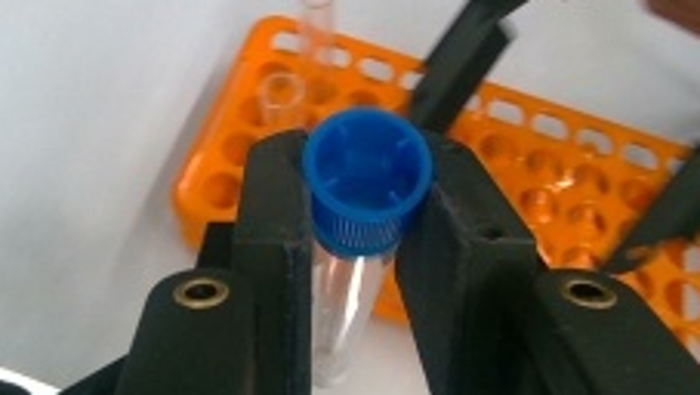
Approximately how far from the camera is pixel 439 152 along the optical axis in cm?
10.0

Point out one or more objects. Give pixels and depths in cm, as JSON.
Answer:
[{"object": "ribbed blue cap", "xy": [368, 177], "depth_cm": 9.6}]

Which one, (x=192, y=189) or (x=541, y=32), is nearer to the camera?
(x=192, y=189)

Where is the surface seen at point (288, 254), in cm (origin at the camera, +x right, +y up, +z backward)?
(-0.7, -0.6, -7.6)

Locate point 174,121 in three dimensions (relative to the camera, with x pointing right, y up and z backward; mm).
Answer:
(-95, 41, -354)

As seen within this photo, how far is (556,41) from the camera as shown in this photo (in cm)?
42.4

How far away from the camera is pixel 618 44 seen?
430mm

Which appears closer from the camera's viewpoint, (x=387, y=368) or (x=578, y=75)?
(x=387, y=368)

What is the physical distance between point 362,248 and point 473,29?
0.341ft

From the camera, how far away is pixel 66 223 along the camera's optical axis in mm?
319

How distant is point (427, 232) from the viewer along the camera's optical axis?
0.090 metres

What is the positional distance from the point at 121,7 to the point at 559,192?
266 millimetres

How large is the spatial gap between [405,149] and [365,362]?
0.235 m

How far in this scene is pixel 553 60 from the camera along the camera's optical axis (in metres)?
0.417

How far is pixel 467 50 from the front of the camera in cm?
17.9

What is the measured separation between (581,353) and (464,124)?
268mm

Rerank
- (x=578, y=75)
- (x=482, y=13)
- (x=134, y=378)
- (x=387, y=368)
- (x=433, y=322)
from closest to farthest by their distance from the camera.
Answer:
(x=134, y=378)
(x=433, y=322)
(x=482, y=13)
(x=387, y=368)
(x=578, y=75)

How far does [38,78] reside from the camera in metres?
0.353
